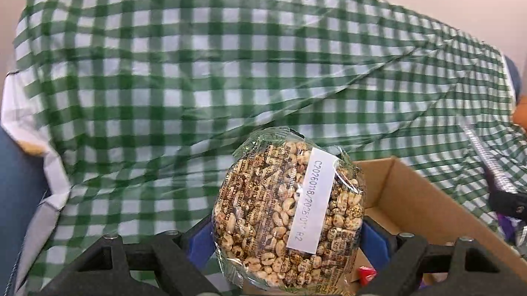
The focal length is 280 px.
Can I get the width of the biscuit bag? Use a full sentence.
The breadth of the biscuit bag is about 7.6 cm.

